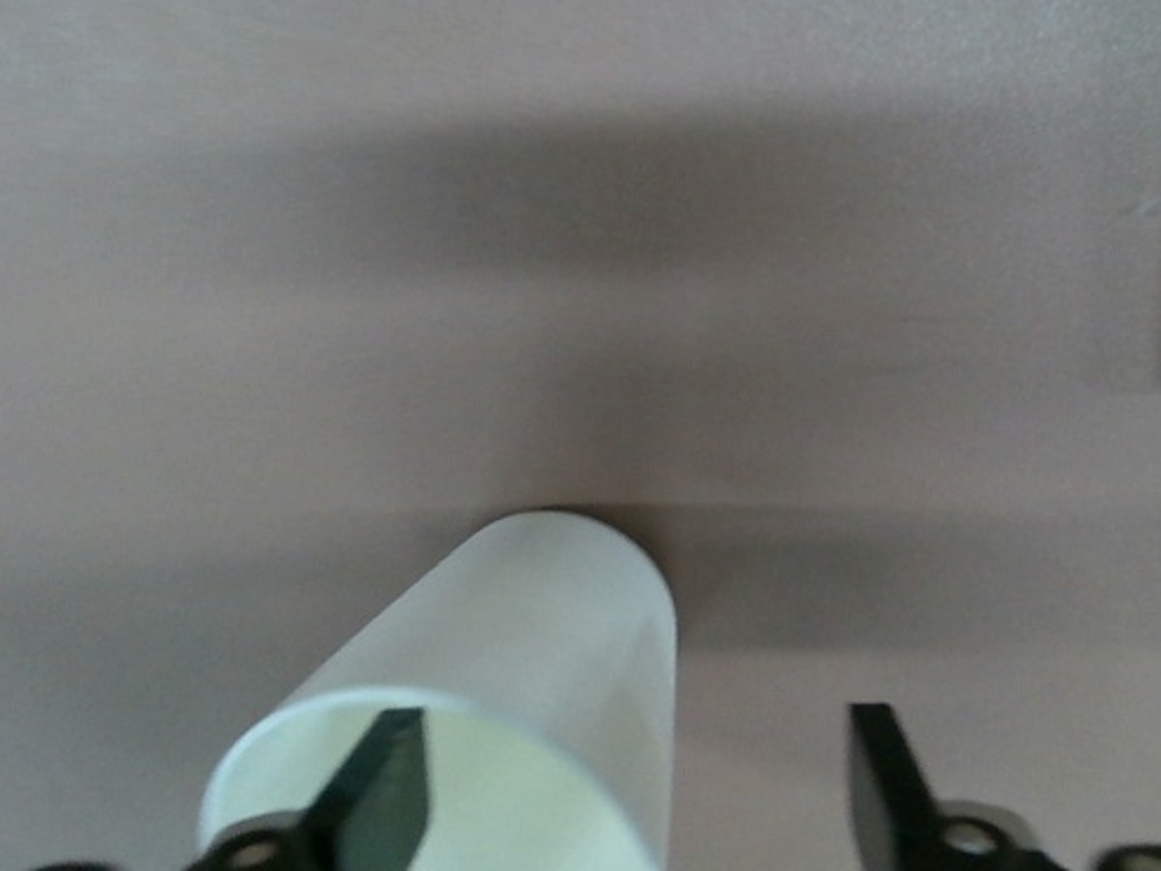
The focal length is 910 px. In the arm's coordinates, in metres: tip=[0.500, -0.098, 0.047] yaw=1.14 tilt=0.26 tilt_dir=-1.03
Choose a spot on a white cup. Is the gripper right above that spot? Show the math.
White cup: pixel (533, 646)
Spot straight below the gripper: (644, 714)
Offset right in the image ≈ -0.015 m
Offset up in the image ≈ 0.022 m
Image right, in the arm's axes = (cos(yaw), sin(yaw)) = (cos(1.14), sin(1.14)) = (0.418, 0.909)
Image up, in the arm's axes = (-sin(yaw), cos(yaw)) = (-0.909, 0.418)
Move = offset right · image right + offset up · image up = -0.015 · (0.418, 0.909) + 0.022 · (-0.909, 0.418) = (-0.026, -0.004) m
Goal = tip + move = (0.500, -0.098) + (-0.026, -0.004) = (0.474, -0.102) m
Distance to move = √((-0.026)² + (-0.004)²) = 0.026 m
Lined up (within 0.02 m)? 0.026 ≥ 0.02, so no
